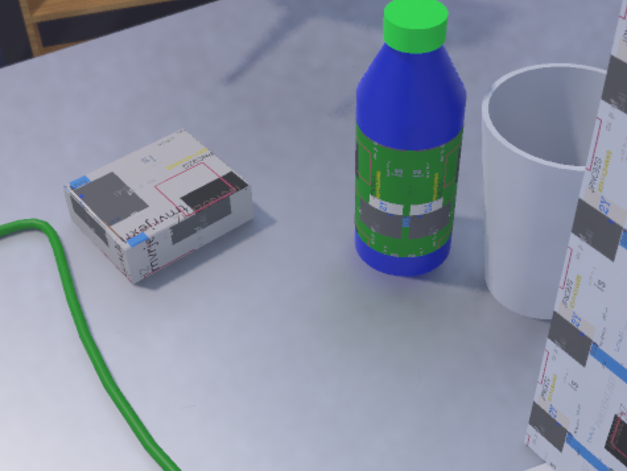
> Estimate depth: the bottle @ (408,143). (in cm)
46.6
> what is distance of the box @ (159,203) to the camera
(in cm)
53.8
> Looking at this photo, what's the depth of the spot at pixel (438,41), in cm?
44.6
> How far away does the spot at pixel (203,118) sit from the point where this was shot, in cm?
64.2
